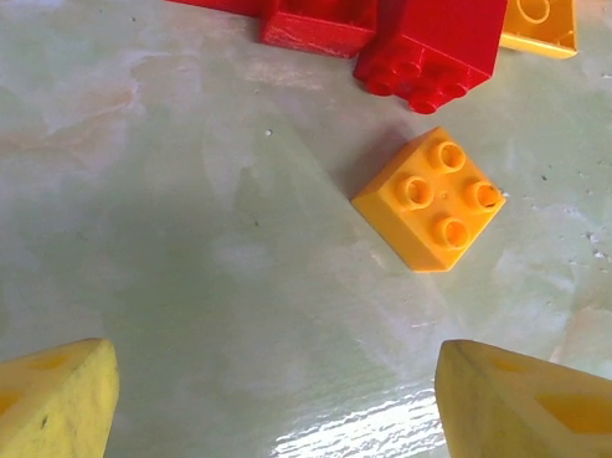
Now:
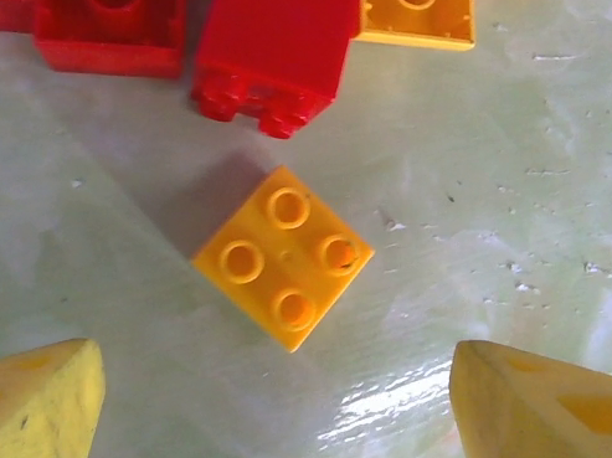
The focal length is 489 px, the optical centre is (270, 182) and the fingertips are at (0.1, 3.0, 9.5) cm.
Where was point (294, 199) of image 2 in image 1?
[454, 150]
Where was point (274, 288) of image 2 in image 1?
[438, 217]
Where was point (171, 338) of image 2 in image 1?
[337, 263]
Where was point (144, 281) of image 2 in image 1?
[317, 215]
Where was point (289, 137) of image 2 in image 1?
[434, 111]
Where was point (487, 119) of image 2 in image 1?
[569, 119]
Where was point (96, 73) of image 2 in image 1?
[289, 48]
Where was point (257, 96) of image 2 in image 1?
[421, 74]
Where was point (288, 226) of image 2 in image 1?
[450, 170]
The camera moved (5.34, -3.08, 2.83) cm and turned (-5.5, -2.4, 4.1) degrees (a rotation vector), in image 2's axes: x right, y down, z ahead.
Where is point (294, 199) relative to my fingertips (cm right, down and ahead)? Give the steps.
In image 1: (454, 150)
Lens distortion: small
With the camera's turn undone = (454, 150) rotated by (5.5, 2.4, -4.1) degrees = (476, 87)
Shift in x = 476 - 294 = 182 px
Pixels from centre = 476 - 270 = 206 px
Depth = (focal length * move right - pixels from centre * move ahead) / shift = (489 * 5.34 - 206 * 2.83) / 182 = (2611.26 - 582.98) / 182 = 2028.28 / 182 = 11.1 cm
Right of the camera = (x - centre x) * depth / focal length = (294 - 270) * 11.1 / 489 = 0.5 cm
Down from the camera = (y - centre y) * depth / focal length = (199 - 182) * 11.1 / 489 = 0.4 cm
Offset = (right, down, depth) - fingertips = (0.5, 0.4, 11.1) - (0.1, 3.0, 9.5) = (0.4, -2.6, 1.6) cm
Between the fingers? no
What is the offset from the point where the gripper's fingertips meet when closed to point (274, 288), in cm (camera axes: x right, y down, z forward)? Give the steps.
In image 1: (438, 217)
Lens distortion: small
With the camera's turn undone = (438, 217) rotated by (5.5, 2.4, -4.1) degrees = (461, 157)
Shift in x = 461 - 274 = 187 px
Pixels from centre = 461 - 270 = 191 px
Depth = (focal length * move right - pixels from centre * move ahead) / shift = (489 * 5.34 - 191 * 2.83) / 187 = (2611.26 - 540.53) / 187 = 2070.73 / 187 = 11.1 cm
Right of the camera = (x - centre x) * depth / focal length = (274 - 270) * 11.1 / 489 = 0.1 cm
Down from the camera = (y - centre y) * depth / focal length = (288 - 182) * 11.1 / 489 = 2.4 cm
Offset = (right, down, depth) - fingertips = (0.1, 2.4, 11.1) - (0.1, 3.0, 9.5) = (0.0, -0.6, 1.6) cm
Between the fingers? no
